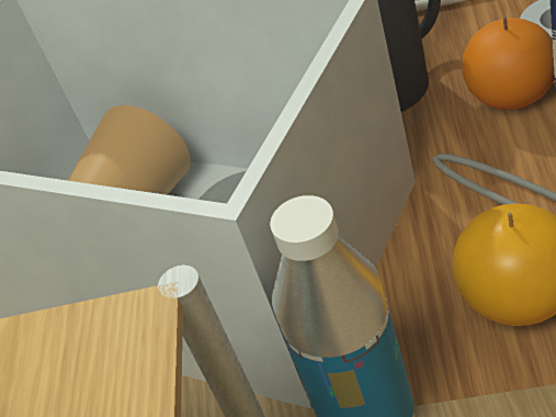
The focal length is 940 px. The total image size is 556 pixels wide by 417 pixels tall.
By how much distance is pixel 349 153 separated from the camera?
22.89 inches

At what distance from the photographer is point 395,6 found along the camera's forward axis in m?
0.694

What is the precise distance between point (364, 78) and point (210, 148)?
0.198m

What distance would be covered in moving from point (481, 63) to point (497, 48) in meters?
0.014

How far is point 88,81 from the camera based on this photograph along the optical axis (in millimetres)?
751

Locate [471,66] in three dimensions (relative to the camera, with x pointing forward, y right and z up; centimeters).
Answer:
(70.1, 14.0, 10.4)

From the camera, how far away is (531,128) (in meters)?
0.706

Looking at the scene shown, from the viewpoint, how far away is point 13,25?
2.340ft

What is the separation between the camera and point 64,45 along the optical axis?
730mm

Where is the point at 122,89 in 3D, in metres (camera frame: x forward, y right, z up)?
(0.741, -0.123, 0.094)

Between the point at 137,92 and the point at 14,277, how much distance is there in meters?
0.190

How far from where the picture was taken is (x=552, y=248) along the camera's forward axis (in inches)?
21.49

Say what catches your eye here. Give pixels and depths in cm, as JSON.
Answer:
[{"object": "bottle", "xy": [341, 336], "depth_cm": 46.3}]

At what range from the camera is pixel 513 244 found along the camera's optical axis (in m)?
0.547
